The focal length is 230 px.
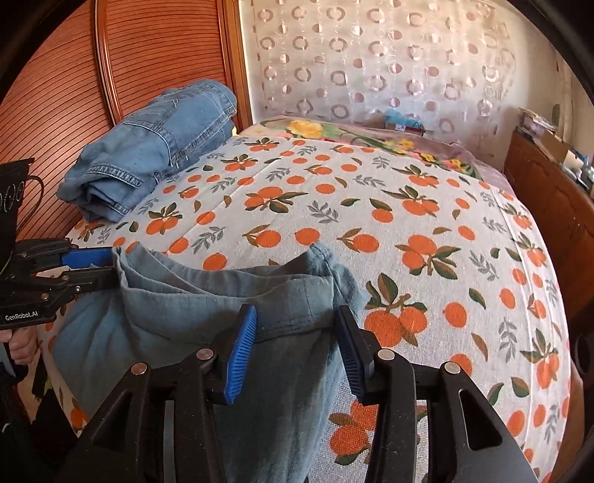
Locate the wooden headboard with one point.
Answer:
(56, 93)

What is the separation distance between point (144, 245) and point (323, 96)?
205.2 centimetres

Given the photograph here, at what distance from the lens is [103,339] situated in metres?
0.130

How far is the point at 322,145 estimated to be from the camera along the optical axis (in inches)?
13.81

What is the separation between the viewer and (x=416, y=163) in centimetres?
29.6

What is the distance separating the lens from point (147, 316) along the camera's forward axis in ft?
0.451

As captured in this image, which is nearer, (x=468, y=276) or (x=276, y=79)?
(x=468, y=276)

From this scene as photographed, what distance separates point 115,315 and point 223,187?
0.653ft

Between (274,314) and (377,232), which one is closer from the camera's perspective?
(274,314)

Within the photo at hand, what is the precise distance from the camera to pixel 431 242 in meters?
0.188

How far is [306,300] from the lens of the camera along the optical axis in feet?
0.406

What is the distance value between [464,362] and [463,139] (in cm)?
208.4

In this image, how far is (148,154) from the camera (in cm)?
24.2

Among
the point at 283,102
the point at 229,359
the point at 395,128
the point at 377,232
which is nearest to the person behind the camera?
the point at 229,359

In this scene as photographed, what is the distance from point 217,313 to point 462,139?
7.077 ft

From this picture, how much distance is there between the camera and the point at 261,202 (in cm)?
25.0

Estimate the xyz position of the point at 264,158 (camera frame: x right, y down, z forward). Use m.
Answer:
(-0.042, -0.142, 0.333)

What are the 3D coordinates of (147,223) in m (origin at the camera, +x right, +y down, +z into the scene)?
(-0.176, -0.036, 0.245)
